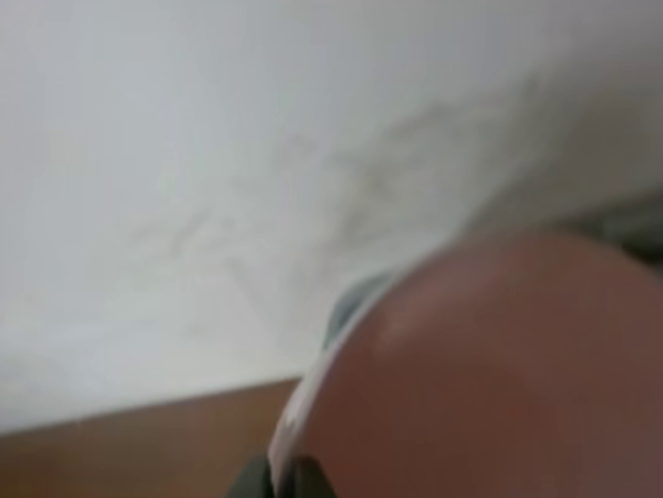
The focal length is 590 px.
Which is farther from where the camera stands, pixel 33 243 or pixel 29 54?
pixel 33 243

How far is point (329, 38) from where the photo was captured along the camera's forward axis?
243 millimetres

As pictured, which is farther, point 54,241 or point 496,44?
point 54,241

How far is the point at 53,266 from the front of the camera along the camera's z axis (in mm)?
427

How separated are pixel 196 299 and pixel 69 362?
0.802ft

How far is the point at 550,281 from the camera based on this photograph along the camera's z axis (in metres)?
0.142

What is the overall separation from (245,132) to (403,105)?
0.079 metres

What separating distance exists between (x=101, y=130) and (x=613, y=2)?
0.238m

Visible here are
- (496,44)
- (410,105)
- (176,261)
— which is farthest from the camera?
(176,261)

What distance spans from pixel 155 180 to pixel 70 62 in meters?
0.082

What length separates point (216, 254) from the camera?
38.1cm

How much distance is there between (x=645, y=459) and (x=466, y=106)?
0.165 meters

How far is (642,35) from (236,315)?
0.315m

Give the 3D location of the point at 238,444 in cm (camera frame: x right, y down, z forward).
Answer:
(-8.6, 17.8, 51.8)

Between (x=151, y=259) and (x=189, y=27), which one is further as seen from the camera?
(x=151, y=259)

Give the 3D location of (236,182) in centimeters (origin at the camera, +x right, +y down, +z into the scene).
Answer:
(-5.4, -3.7, 32.1)

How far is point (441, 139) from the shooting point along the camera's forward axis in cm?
27.8

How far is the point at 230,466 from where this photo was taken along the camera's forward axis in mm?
508

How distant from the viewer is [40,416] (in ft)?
2.521

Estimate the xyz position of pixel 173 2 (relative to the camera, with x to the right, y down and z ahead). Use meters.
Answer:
(-0.066, -0.101, 0.237)

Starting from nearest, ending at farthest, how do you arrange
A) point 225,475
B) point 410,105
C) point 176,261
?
point 410,105 < point 176,261 < point 225,475

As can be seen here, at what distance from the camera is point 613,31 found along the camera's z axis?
226mm

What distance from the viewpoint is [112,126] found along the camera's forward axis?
0.981 ft
